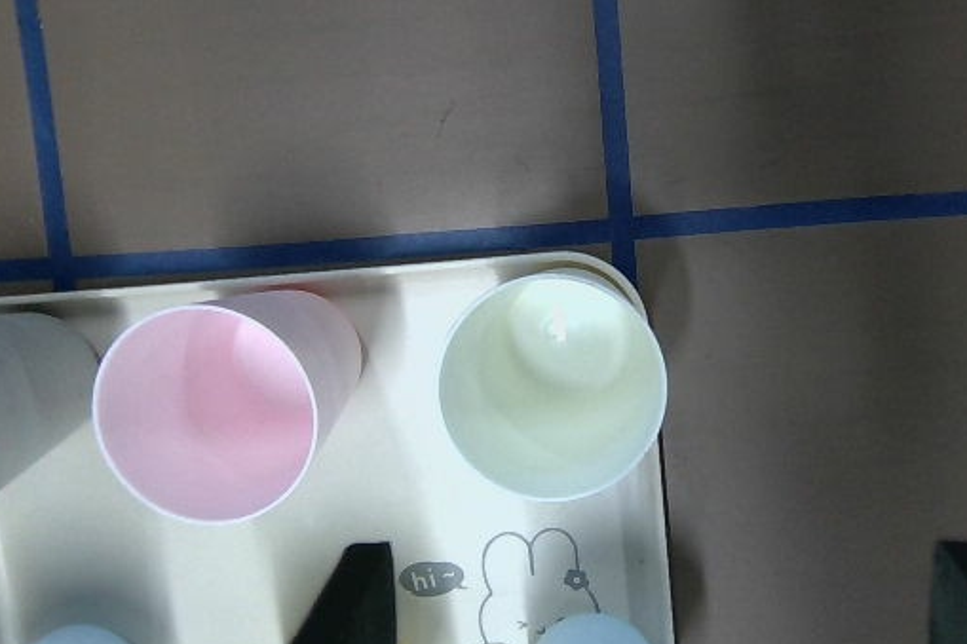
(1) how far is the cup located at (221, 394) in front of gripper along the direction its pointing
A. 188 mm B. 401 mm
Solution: A. 188 mm
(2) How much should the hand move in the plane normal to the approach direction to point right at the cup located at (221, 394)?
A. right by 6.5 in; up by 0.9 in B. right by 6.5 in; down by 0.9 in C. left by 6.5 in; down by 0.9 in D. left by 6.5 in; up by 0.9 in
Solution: C. left by 6.5 in; down by 0.9 in
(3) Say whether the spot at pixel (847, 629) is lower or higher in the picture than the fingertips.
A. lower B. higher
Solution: A. lower
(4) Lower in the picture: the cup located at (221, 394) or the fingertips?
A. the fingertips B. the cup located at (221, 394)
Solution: A. the fingertips
